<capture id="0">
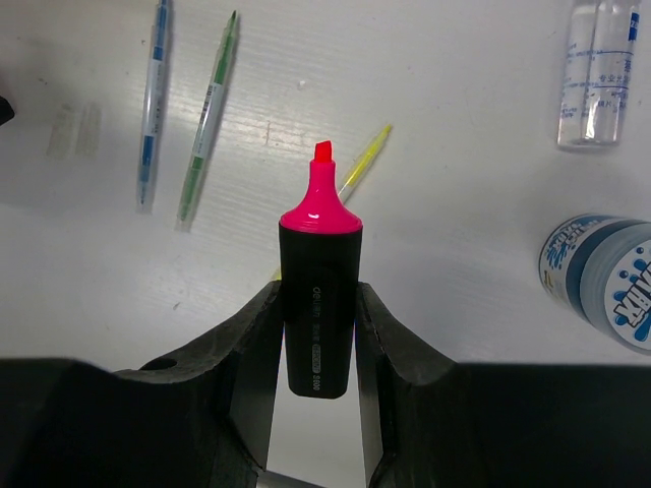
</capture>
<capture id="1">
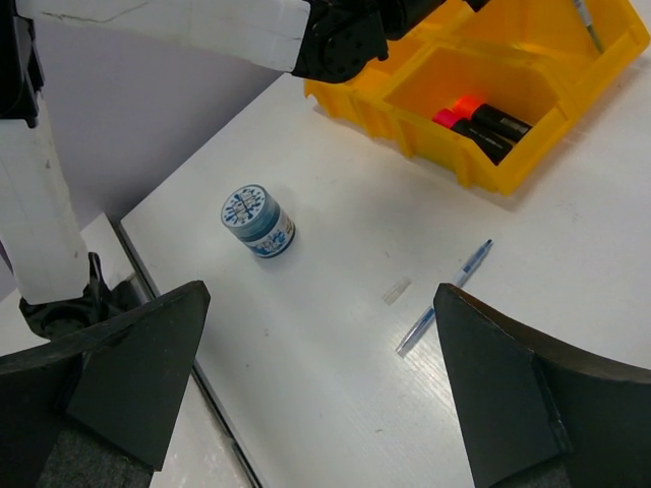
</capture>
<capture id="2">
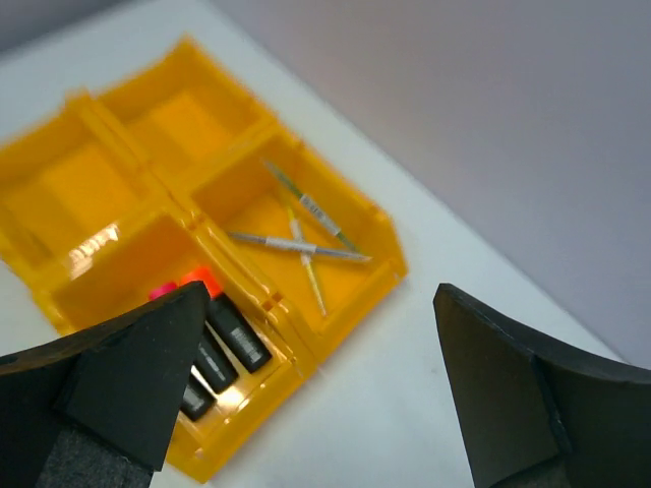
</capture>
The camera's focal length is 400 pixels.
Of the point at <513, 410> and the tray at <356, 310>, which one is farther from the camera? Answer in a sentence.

The tray at <356, 310> is more distant.

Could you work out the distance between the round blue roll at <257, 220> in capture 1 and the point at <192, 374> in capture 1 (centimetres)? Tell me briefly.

Around 19.1 cm.

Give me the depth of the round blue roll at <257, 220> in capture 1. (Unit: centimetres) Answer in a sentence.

It's about 45.2 cm away.

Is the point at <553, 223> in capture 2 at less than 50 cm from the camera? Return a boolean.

True

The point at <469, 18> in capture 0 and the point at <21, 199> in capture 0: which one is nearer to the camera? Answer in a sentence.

The point at <469, 18> in capture 0 is nearer the lens.

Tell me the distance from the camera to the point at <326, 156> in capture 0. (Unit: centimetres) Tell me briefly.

Close to 12.4 cm.

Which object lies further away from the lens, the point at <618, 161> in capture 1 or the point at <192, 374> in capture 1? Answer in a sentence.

I'd go with the point at <192, 374> in capture 1.

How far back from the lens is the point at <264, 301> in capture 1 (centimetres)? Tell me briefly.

Somewhere near 47.2 cm.

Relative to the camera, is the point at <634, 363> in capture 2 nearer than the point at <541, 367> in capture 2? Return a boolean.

False

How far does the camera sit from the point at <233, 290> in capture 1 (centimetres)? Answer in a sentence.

The depth is 50.0 cm.

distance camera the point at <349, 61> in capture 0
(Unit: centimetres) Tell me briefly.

Depth: 24.9 cm.

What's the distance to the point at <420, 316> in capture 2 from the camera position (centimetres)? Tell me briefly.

Roughly 38.4 cm from the viewpoint.

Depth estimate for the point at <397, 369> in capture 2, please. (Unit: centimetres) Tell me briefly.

36.0 cm or so.

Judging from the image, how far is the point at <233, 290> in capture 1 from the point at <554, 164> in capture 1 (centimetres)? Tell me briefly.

Looks like 39.5 cm.

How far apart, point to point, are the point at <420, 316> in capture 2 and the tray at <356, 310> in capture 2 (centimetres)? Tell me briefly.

roughly 8.0 cm

